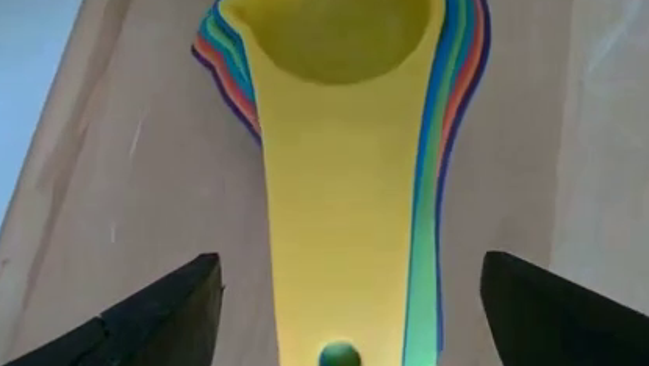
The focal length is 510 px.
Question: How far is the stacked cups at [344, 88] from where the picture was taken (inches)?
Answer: 5.0

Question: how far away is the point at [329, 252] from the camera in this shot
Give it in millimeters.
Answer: 119

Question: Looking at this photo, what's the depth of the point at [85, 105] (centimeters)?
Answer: 20.6

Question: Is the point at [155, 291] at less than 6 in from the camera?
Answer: yep

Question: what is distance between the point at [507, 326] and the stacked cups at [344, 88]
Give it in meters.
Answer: 0.066

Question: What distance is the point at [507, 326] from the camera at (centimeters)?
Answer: 9.5

